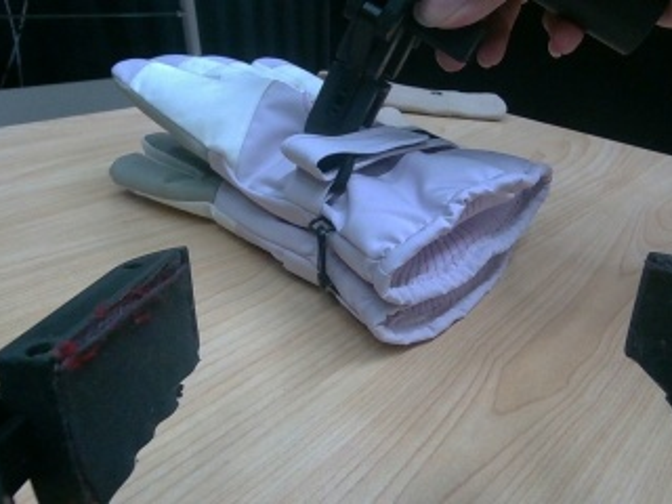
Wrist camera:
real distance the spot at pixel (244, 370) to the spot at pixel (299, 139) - 0.094 m
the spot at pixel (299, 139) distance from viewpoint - 0.187 m
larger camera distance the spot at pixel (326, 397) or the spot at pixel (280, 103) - The spot at pixel (280, 103)
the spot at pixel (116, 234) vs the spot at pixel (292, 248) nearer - The spot at pixel (292, 248)
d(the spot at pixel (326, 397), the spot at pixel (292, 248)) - 0.078 m
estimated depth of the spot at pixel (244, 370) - 0.178 m
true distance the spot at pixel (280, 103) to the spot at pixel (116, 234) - 0.120 m
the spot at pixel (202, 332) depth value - 0.196 m
